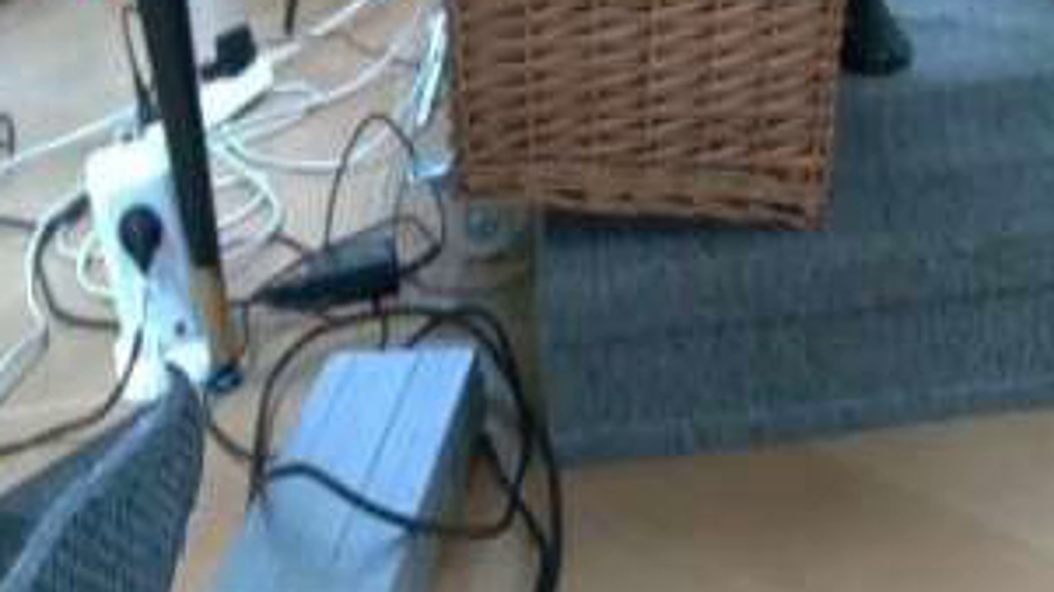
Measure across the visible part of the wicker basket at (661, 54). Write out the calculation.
True size ≈ 28.3 cm
Opposite edges: (453, 40), (834, 66)
Size in the image = √((834 − 453)² + (66 − 40)²) = 382 px
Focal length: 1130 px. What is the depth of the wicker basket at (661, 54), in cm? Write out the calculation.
Depth = focal length × true size / size in the image = 1130 × 28.3 / 382 = 83.7 cm
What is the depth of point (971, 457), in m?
0.858
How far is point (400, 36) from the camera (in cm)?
174.1
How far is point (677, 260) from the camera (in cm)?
86.0
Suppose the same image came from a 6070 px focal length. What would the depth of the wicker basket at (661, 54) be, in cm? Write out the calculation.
Depth = focal length × true size / size in the image = 6070 × 28.3 / 382 = 449.7 cm
